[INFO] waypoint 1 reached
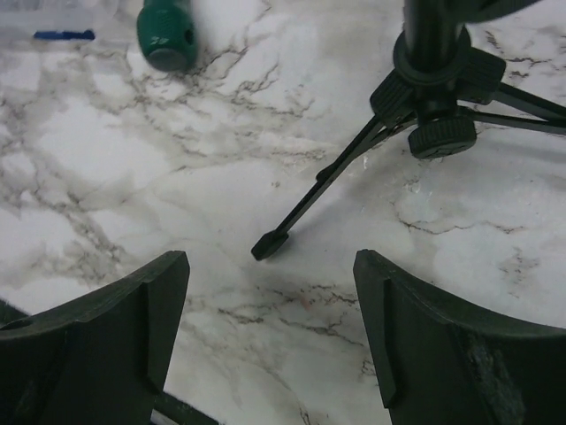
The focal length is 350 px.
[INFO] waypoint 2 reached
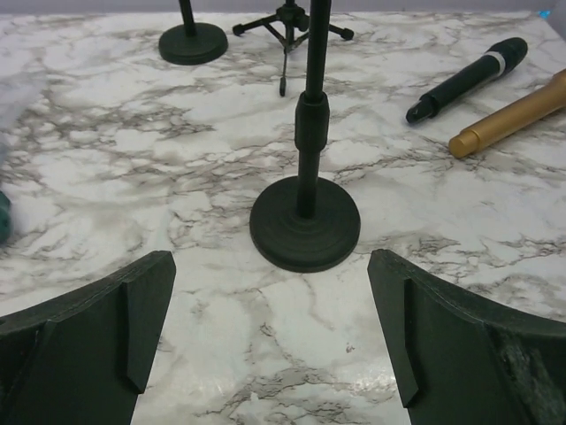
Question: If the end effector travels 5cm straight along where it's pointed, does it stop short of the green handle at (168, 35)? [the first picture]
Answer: yes

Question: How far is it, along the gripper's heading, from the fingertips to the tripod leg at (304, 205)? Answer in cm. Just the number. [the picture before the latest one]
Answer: 3.2

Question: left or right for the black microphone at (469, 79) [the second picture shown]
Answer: right

